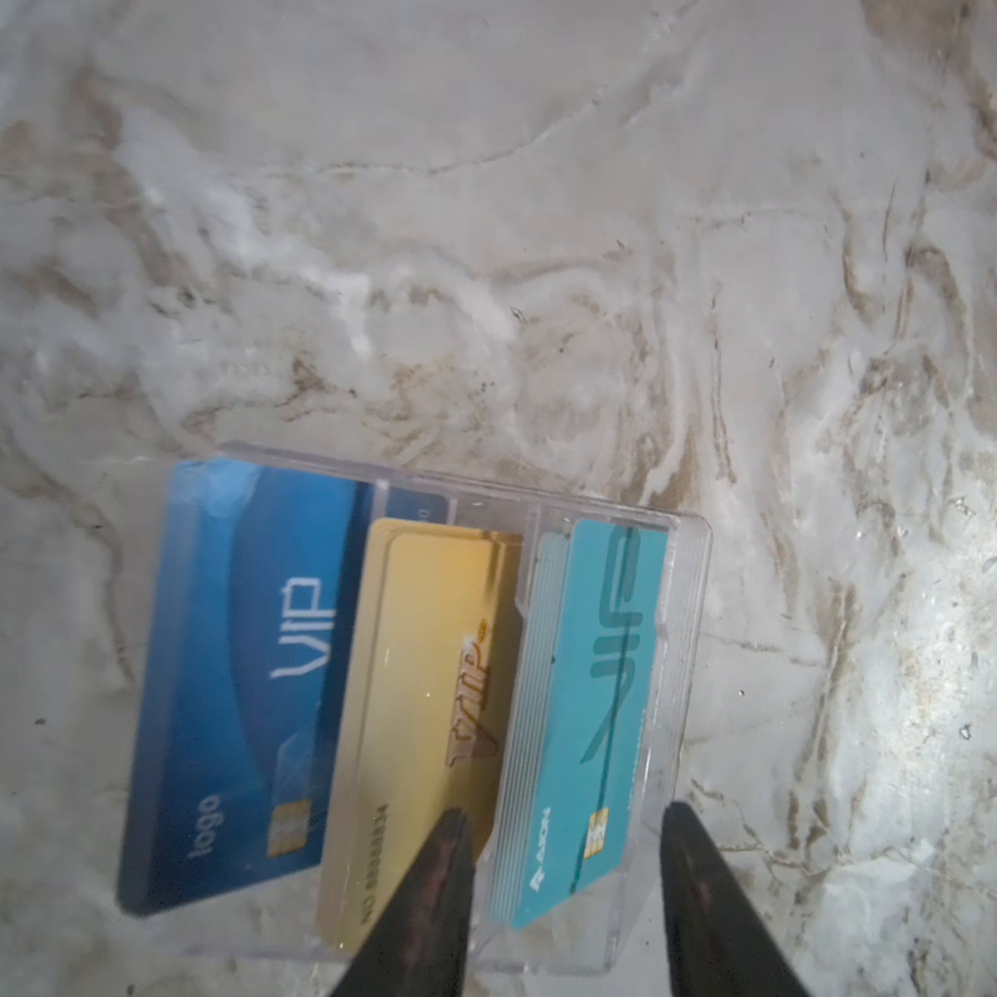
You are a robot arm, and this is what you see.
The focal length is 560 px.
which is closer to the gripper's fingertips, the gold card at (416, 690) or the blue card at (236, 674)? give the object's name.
The gold card
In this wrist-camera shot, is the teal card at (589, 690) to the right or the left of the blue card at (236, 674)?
Right
